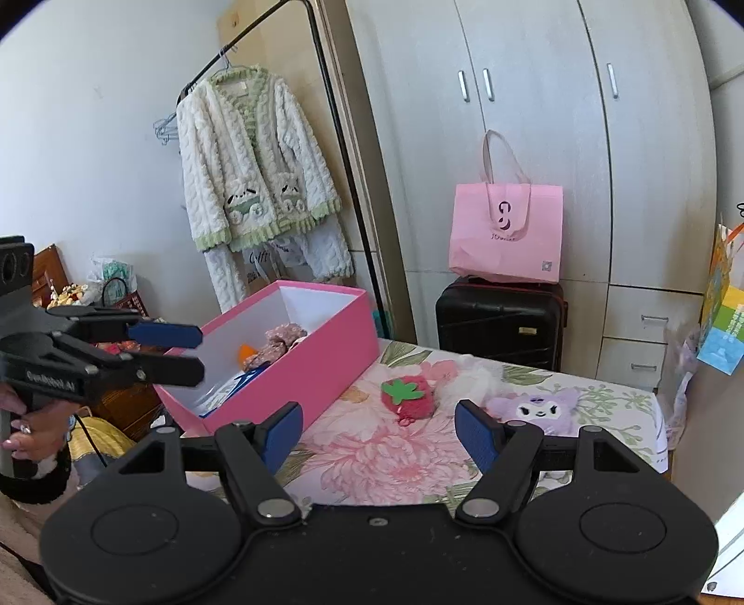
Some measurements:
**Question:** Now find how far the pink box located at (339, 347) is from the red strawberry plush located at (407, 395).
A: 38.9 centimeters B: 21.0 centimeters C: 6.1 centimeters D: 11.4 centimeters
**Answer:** D

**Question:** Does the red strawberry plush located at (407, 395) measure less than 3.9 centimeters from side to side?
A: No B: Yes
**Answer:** A

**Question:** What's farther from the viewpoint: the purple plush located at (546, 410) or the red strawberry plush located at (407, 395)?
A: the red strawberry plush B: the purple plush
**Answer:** A

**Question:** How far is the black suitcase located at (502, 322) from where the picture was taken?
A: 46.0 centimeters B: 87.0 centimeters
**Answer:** B

